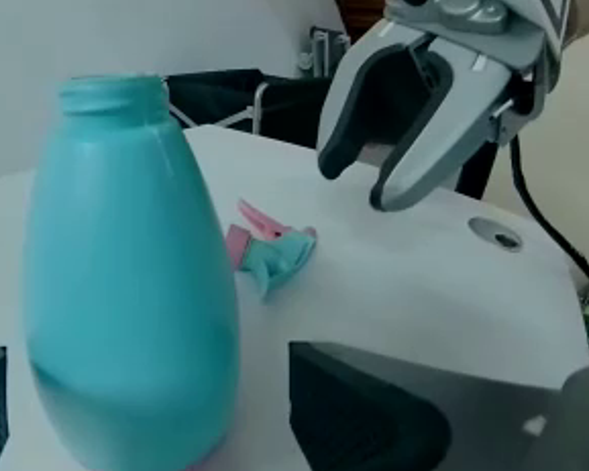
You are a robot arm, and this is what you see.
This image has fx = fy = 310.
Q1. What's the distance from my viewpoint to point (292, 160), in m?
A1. The camera is separated from point (292, 160) by 0.460 meters.

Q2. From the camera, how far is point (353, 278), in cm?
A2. Point (353, 278) lies at roughly 24.7 centimeters from the camera.

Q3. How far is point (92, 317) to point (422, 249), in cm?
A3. A straight line from point (92, 317) to point (422, 249) would be 29.0 centimeters long.

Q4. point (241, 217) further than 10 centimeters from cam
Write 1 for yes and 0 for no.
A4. 1

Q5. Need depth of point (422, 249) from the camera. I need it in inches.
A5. The range from the camera to point (422, 249) is 11.8 inches.

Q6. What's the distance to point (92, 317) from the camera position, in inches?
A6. Seen from the camera, point (92, 317) lies at a depth of 2.2 inches.

